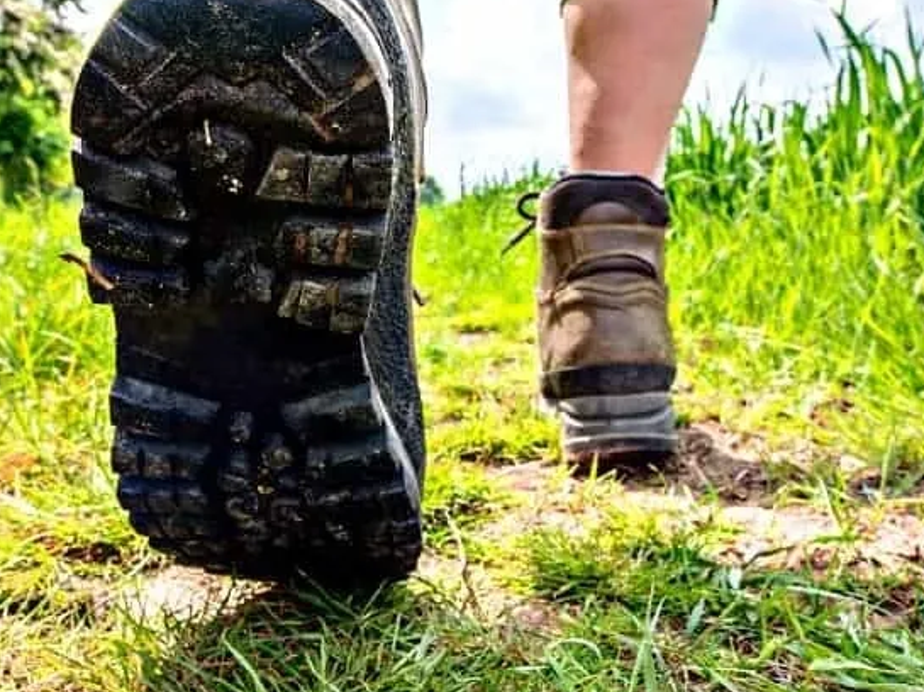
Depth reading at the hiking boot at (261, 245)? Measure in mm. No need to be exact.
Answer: About 463 millimetres
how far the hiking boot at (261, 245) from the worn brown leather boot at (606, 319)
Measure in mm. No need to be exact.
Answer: About 325 millimetres
